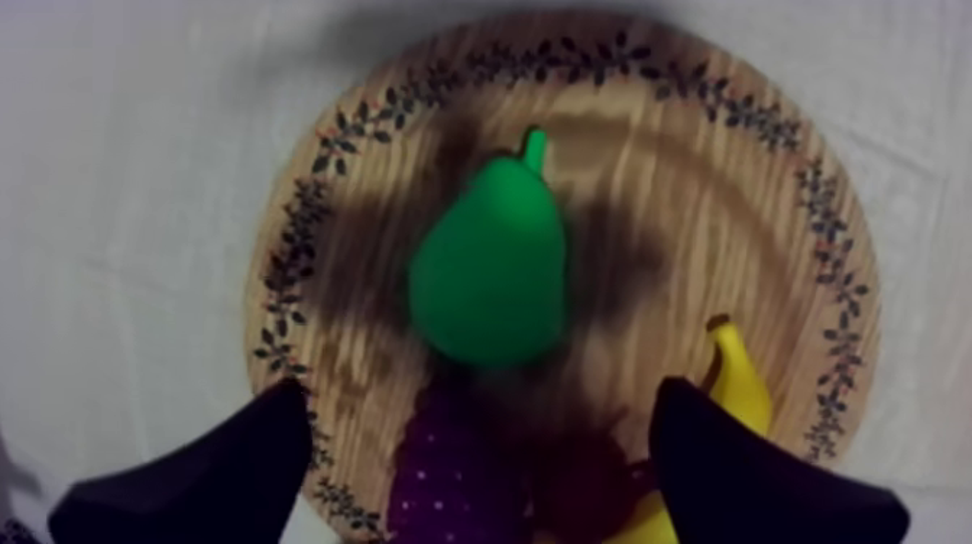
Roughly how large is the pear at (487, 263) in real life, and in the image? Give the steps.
Physical size ≈ 7.7 cm
Edges: (487, 164), (487, 365)
Size in the image = 365 - 164 = 201 px
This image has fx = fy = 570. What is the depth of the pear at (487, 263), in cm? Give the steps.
Depth = focal length · physical size / size in the image = 570 · 7.7 / 201 = 21.8 cm
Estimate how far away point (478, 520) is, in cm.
22.1
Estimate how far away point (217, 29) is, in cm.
23.8
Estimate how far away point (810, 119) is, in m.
0.230
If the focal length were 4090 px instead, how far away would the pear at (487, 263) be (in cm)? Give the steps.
Depth = focal length · physical size / size in the image = 4090 · 7.7 / 201 = 156.7 cm
